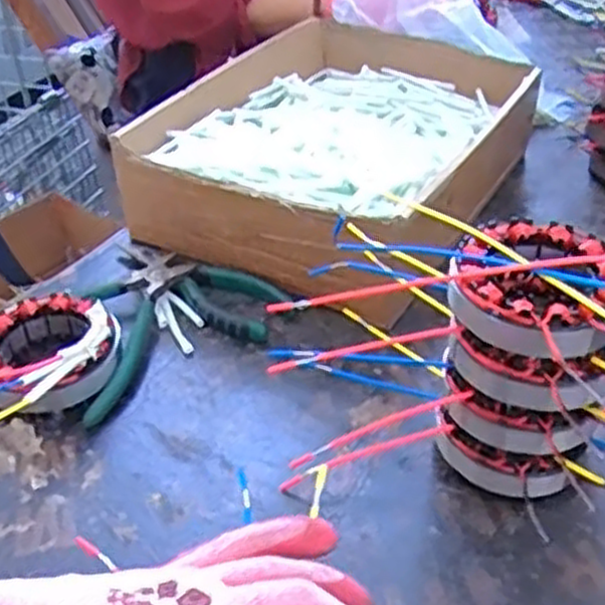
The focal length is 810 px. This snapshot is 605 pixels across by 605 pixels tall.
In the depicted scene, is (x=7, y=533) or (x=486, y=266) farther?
(x=7, y=533)

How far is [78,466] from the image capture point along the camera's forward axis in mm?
473

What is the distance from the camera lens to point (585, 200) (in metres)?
0.695

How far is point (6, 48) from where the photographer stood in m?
1.358

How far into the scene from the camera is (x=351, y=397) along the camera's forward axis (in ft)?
1.664

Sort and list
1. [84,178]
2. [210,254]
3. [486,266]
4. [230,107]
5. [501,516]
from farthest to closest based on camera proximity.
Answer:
[84,178]
[230,107]
[210,254]
[501,516]
[486,266]

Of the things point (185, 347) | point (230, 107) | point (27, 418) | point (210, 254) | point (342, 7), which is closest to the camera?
point (27, 418)

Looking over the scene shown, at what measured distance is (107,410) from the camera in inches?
19.83

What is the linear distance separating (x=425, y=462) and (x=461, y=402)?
0.059 m

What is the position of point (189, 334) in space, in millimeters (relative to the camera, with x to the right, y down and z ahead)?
(-77, 21, 555)

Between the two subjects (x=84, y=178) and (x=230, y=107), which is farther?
(x=84, y=178)

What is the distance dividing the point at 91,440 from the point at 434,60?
1.643 feet

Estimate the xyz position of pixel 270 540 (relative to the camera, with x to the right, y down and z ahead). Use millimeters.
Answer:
(-14, 104, 360)

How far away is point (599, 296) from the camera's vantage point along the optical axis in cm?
38.0

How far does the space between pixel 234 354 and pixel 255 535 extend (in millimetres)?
198

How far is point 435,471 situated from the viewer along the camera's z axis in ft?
1.517

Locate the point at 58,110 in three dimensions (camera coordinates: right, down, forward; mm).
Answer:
(-409, -324, 1354)

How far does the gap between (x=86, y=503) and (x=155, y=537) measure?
44 mm

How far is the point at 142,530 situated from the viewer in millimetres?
441

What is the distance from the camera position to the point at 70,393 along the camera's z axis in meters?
0.492

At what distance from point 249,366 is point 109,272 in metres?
0.161

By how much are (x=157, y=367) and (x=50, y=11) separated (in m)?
0.880

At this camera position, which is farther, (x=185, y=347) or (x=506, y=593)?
(x=185, y=347)
